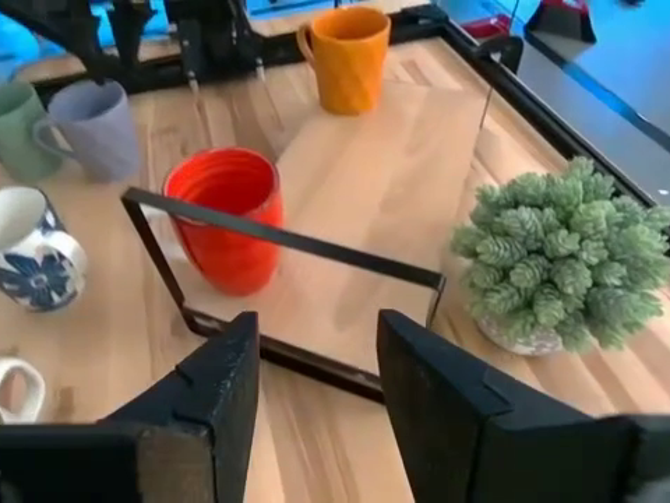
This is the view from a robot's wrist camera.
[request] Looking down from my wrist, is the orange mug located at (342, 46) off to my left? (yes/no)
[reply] No
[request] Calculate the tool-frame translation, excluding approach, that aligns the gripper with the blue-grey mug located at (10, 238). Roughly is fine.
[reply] It's 251 millimeters left and 75 millimeters down in the gripper's frame.
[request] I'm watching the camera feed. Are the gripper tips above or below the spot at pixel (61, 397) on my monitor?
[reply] The gripper tips appear above the spot at pixel (61, 397) in the image.
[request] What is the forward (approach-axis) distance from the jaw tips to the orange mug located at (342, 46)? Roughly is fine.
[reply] Looks like 427 millimeters.
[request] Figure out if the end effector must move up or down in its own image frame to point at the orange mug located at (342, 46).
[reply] The answer is up.
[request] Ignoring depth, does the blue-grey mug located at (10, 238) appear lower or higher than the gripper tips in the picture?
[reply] The blue-grey mug located at (10, 238) is higher in the picture.
